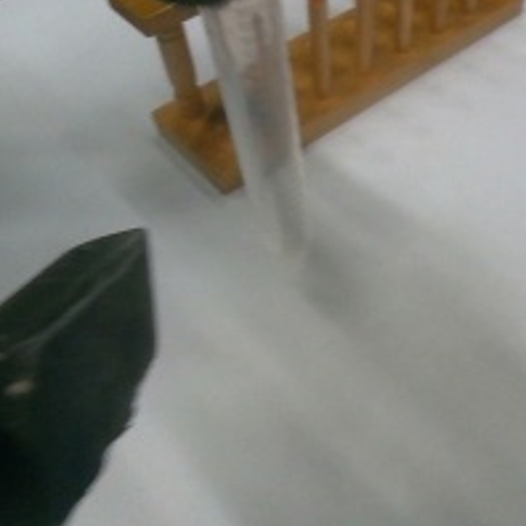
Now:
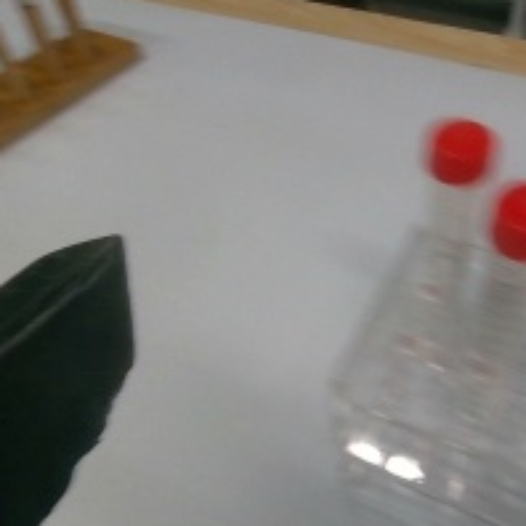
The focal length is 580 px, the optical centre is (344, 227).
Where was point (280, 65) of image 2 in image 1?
out of view
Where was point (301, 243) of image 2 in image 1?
out of view
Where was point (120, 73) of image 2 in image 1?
[499, 28]
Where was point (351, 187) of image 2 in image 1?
out of view
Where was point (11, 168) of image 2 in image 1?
[385, 132]
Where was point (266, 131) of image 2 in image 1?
out of view
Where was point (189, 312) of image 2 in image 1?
out of view
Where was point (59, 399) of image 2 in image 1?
on the gripper
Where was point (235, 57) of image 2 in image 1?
out of view
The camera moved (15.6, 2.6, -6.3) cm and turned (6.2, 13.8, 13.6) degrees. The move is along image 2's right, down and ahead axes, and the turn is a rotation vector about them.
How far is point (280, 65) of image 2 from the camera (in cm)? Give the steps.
Same point in image 1: out of view, so can't triangulate
Estimated depth ≈ 46.0 cm
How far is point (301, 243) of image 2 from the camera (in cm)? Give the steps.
Same point in image 1: out of view, so can't triangulate
Estimated depth ≈ 32.0 cm
